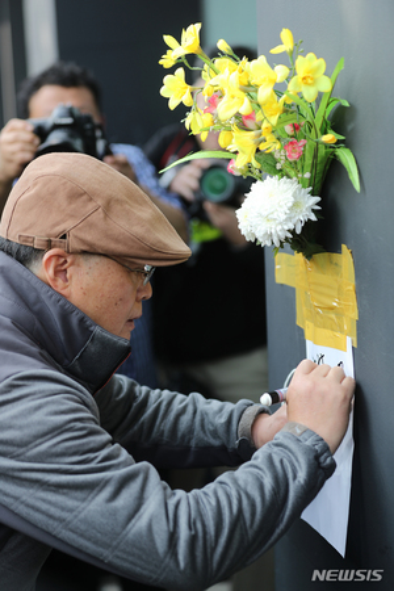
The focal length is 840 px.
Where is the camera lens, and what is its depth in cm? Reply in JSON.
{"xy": [217, 184], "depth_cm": 186.8}
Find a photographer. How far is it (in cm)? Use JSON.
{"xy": [208, 284], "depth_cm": 190.9}
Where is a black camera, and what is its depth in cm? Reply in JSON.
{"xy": [70, 133], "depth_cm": 179.8}
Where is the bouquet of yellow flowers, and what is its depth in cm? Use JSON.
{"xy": [264, 131], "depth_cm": 102.6}
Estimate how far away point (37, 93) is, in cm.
185.8
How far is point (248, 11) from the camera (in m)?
1.833
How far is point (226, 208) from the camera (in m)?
1.893
